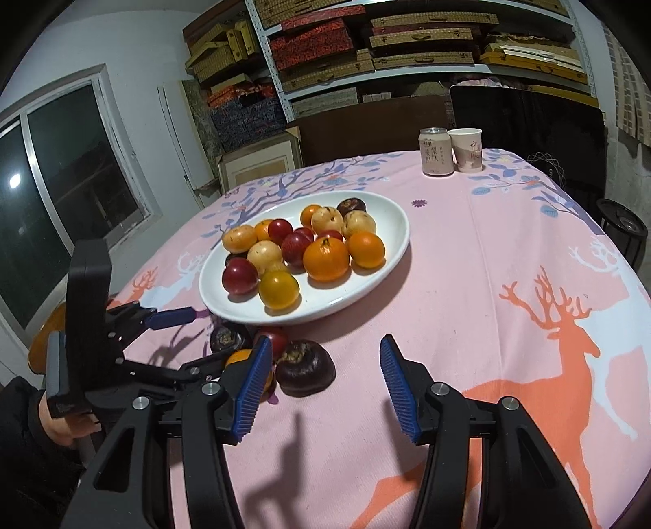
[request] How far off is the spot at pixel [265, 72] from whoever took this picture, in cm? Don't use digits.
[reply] one hundred forty-three centimetres
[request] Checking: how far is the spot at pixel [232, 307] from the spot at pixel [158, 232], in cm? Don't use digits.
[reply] one hundred thirty-eight centimetres
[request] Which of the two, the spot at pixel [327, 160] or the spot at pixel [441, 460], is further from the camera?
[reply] the spot at pixel [327, 160]
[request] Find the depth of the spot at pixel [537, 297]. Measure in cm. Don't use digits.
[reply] sixteen centimetres
